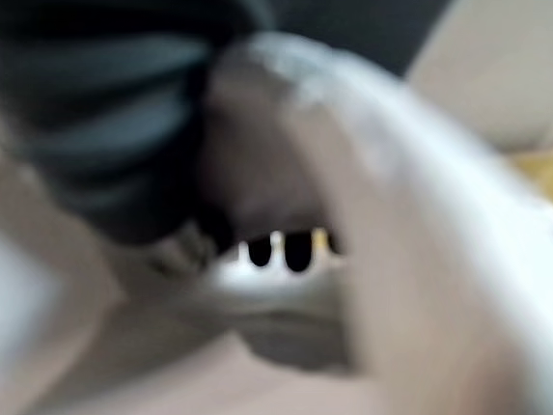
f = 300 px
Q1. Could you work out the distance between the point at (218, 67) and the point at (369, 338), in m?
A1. 0.067m

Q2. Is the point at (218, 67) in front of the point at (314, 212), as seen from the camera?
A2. Yes

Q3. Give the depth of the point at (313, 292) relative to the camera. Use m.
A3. 0.130m

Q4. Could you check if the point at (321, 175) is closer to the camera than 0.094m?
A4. Yes

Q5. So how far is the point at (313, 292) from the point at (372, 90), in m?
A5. 0.091m

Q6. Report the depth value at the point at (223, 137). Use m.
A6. 0.081m

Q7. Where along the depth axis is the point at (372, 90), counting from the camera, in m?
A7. 0.063m

